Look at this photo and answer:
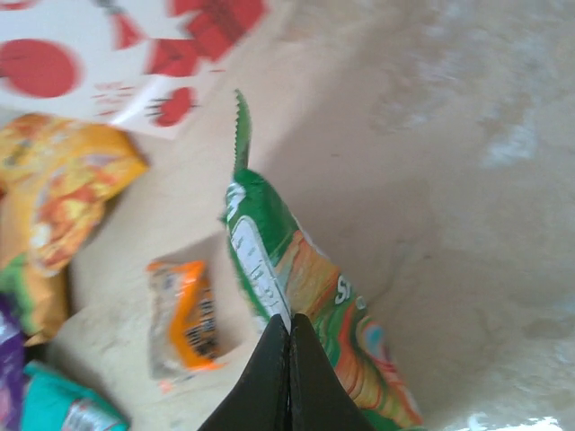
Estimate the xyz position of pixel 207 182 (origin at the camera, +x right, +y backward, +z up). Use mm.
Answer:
(-55, -251, 22)

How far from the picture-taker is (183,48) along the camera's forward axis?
196mm

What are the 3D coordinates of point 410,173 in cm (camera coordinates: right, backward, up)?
(6.2, -17.6, 2.0)

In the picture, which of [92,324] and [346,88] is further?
[92,324]

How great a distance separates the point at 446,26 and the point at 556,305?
134mm

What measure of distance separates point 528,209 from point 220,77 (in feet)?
0.64

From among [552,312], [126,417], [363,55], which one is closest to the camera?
[552,312]

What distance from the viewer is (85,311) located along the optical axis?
337 mm

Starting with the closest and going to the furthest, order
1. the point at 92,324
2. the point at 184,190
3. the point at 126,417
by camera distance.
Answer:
the point at 184,190, the point at 126,417, the point at 92,324

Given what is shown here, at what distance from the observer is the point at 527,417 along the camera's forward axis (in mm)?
149

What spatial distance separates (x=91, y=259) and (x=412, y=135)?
0.30 metres

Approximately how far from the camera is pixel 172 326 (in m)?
0.23

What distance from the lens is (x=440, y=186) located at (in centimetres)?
16.8

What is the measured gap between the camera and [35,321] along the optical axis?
0.32 metres

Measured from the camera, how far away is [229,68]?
237 millimetres

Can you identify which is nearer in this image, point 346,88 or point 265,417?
point 265,417

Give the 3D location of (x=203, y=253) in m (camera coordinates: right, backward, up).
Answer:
(-0.058, -0.252, -0.029)

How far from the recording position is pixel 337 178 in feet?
0.65

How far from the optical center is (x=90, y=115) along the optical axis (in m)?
0.21

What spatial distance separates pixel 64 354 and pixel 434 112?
402mm

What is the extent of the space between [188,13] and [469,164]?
0.16 m

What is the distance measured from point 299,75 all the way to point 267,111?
30 mm

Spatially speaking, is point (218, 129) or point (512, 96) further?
point (218, 129)
